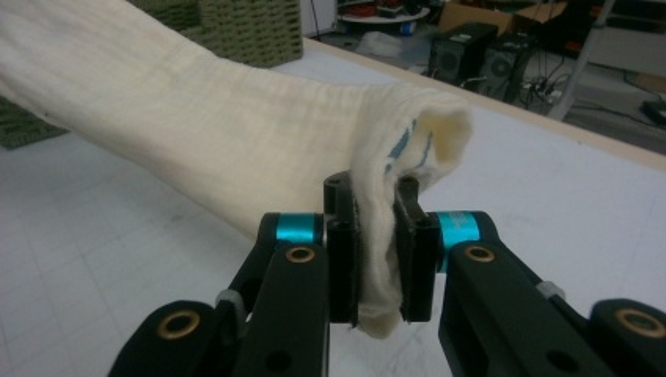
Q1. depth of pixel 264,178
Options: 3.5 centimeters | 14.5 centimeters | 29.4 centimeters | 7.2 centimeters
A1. 14.5 centimeters

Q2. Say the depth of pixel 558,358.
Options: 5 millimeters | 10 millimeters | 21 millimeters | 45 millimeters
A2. 45 millimeters

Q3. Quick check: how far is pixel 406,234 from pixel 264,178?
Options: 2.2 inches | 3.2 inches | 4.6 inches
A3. 3.2 inches

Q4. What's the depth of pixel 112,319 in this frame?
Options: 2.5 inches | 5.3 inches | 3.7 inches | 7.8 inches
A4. 7.8 inches

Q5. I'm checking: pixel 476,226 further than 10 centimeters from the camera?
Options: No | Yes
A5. No

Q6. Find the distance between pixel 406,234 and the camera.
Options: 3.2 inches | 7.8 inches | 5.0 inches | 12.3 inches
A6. 3.2 inches

